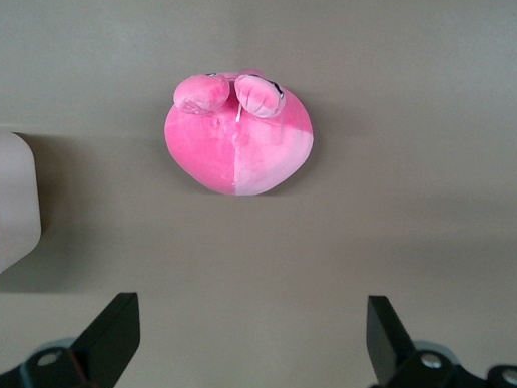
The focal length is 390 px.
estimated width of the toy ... 18.8 cm
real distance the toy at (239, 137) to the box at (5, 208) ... 33.8 cm
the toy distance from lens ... 43.3 cm
